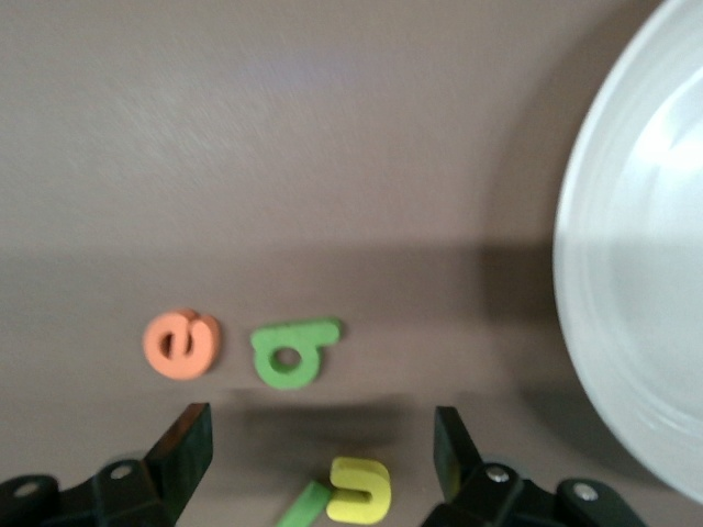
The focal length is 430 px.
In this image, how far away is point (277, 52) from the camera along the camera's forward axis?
0.486 ft

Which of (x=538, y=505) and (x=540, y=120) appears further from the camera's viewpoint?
(x=540, y=120)

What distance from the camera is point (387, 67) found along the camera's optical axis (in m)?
0.15

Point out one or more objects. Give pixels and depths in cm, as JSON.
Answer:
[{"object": "beige plate", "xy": [643, 276], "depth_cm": 15.2}]

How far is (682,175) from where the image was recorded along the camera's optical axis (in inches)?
5.77

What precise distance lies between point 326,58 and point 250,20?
1.16 inches

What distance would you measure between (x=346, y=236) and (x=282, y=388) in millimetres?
61

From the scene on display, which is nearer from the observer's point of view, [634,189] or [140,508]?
[140,508]

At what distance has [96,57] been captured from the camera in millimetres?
150

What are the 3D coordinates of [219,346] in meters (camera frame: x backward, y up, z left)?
(-0.163, -0.031, 0.052)

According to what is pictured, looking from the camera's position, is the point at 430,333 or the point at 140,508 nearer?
the point at 140,508

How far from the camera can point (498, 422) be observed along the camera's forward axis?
16.5cm

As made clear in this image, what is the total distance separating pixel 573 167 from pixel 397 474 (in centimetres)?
13.1

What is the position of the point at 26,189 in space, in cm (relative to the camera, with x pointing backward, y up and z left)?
(-15.7, 2.8, 12.2)

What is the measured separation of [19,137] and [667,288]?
0.24 metres

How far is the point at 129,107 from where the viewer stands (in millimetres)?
152

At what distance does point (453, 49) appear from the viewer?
14.7 cm

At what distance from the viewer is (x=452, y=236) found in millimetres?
155
